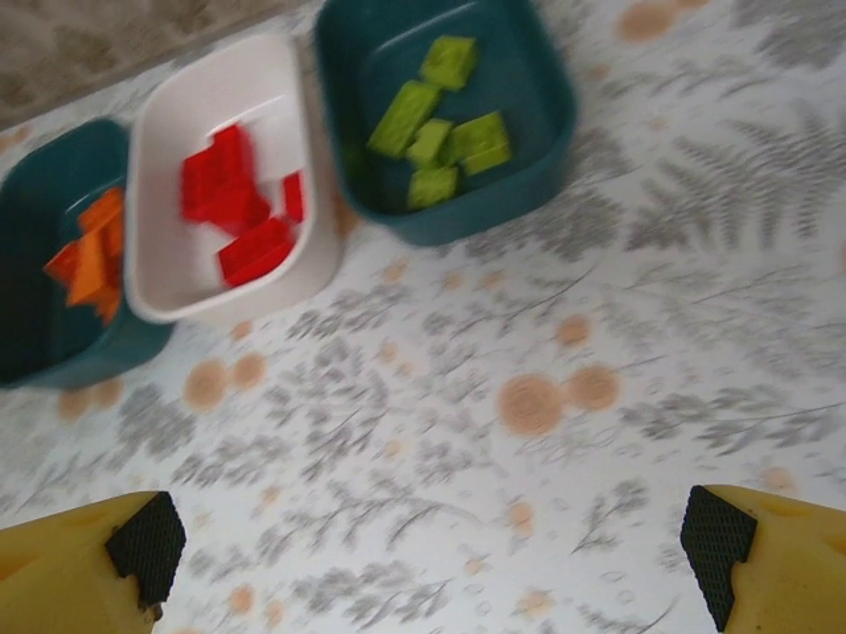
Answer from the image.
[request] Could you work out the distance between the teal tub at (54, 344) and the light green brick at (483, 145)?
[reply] I'd say 43.5 cm.
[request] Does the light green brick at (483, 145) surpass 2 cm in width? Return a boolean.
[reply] True
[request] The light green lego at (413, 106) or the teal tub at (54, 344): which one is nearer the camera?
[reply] I'd say the light green lego.
